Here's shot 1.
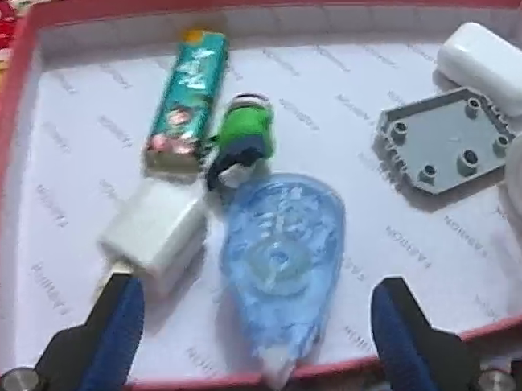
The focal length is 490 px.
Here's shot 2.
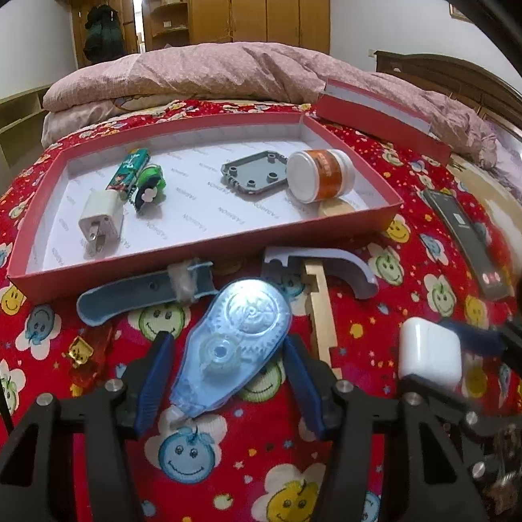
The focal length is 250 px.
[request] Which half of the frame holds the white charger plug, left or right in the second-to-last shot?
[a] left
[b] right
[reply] a
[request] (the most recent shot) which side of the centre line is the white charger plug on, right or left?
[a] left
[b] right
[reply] a
